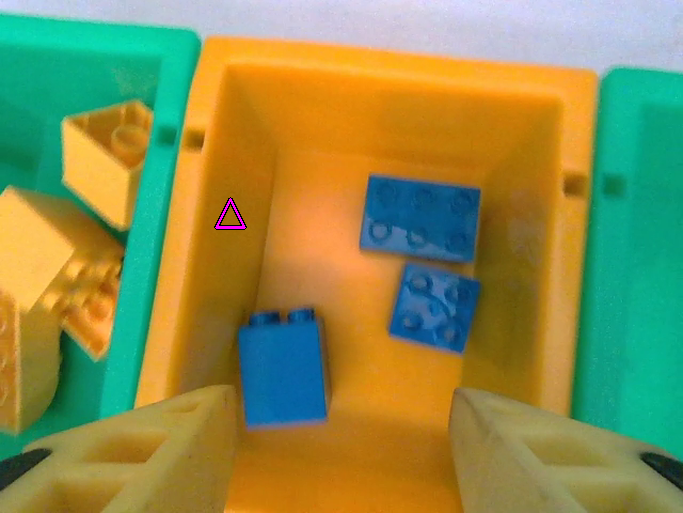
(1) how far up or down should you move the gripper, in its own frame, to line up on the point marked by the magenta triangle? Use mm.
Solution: Up 20 millimeters
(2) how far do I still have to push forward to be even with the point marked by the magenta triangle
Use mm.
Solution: 68 millimeters
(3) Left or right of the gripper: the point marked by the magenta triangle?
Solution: Left
